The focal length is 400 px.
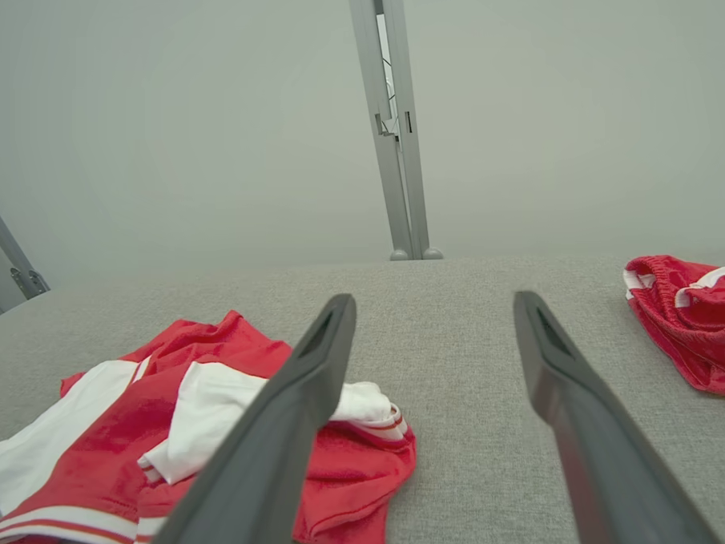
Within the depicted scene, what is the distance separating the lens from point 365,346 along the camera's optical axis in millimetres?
347

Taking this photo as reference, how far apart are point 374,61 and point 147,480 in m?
0.63

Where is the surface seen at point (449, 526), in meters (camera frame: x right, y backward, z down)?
(0.047, -0.209, 0.139)

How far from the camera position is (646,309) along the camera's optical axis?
27.4 centimetres

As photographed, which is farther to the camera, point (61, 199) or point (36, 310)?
point (61, 199)

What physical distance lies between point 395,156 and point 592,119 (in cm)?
33.4

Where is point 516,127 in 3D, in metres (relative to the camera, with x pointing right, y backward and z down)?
(0.255, -0.627, -0.240)

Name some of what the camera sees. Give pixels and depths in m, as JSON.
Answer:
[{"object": "garment", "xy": [131, 410], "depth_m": 0.280}]

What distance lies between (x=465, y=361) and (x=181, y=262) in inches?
33.05

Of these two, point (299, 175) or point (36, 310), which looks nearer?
point (36, 310)

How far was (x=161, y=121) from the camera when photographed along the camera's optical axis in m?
0.81

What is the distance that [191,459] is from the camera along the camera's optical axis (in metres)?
0.23

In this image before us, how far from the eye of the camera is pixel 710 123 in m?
0.54

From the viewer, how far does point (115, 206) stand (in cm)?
94.7

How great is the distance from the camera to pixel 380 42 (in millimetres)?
631

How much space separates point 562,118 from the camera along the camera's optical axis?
59.9 centimetres

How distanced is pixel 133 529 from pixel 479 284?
331 millimetres

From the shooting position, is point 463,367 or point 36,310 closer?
point 463,367
